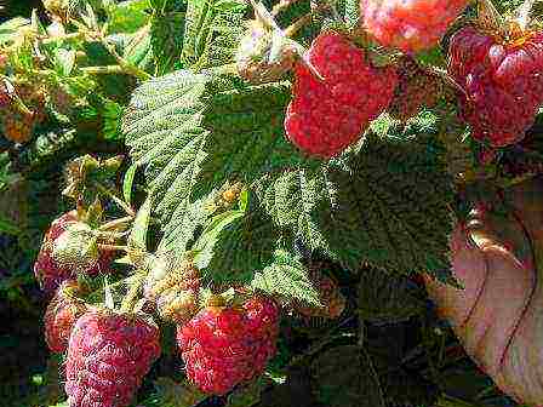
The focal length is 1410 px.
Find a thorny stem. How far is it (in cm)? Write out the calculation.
Location: (132, 293)
Edge pixels: (124, 313), (142, 271)
Apparent size = √((142 − 124)² + (313 − 271)²) = 46 px
True size ≈ 1.1 cm
Depth = focal length × true size / apparent size = 1410 × 1.1 / 46 = 33.7 cm
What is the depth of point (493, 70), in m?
0.271
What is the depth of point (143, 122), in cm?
32.7
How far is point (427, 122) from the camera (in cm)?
31.8
